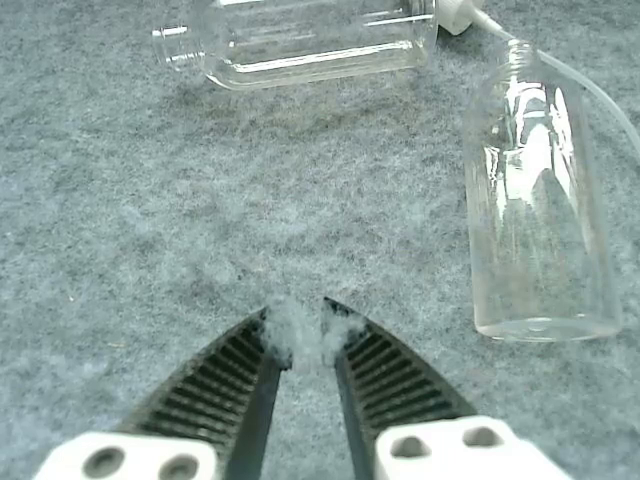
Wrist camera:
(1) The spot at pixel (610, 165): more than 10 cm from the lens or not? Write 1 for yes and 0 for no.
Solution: 1
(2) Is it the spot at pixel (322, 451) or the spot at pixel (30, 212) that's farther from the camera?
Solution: Of the spot at pixel (322, 451) and the spot at pixel (30, 212), the more distant from the viewpoint is the spot at pixel (30, 212).
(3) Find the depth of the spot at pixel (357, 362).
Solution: The distance from the camera to the spot at pixel (357, 362) comes out to 10.6 cm.
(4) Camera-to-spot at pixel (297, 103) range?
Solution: Relative to the camera, the spot at pixel (297, 103) sits at a depth of 19.8 cm.
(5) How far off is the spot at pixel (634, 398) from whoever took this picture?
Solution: The spot at pixel (634, 398) sits 15.2 cm from the camera.
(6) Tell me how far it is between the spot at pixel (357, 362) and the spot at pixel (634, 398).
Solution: The spot at pixel (357, 362) and the spot at pixel (634, 398) sit about 11.0 cm from each other.
